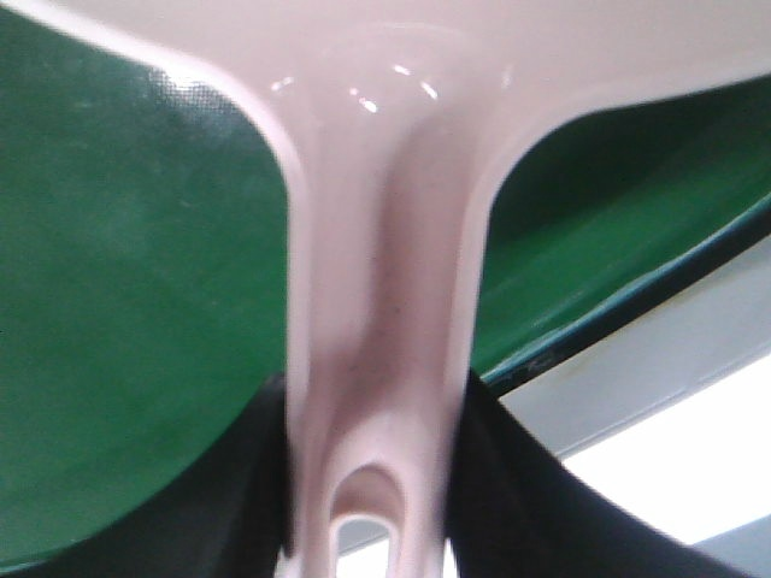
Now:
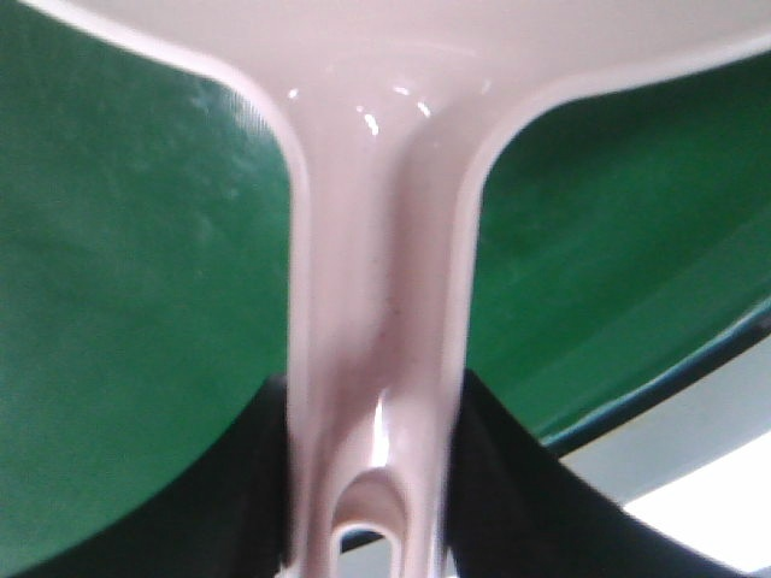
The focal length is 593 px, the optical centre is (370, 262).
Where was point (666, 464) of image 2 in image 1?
[739, 339]
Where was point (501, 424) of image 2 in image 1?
on the gripper
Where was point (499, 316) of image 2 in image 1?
hidden
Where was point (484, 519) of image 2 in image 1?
on the gripper
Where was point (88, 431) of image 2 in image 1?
out of view
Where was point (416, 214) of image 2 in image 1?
moved
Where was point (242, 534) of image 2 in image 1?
on the gripper
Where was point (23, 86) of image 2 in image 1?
out of view
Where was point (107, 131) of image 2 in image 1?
out of view
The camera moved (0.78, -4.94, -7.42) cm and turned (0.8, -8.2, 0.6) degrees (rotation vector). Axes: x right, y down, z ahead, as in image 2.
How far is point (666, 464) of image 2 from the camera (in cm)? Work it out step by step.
Match in image 1: (739, 339)
Lens distortion: small
With the camera's turn undone = (739, 339) rotated by (-0.8, 8.2, -0.6) degrees = (871, 352)
Shift in x = 871 - 666 = 205 px
Pixels from centre = 871 - 370 = 501 px
Depth = (focal length * move right - pixels from centre * move ahead) / shift = (593 * 0.78 - 501 * (-7.42)) / 205 = (462.54 - (-3717.42)) / 205 = 4179.96 / 205 = 20.4 cm
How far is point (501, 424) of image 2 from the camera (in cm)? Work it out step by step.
Match in image 1: it moves with the camera, so can't triangulate
Estimated depth ≈ 9.4 cm
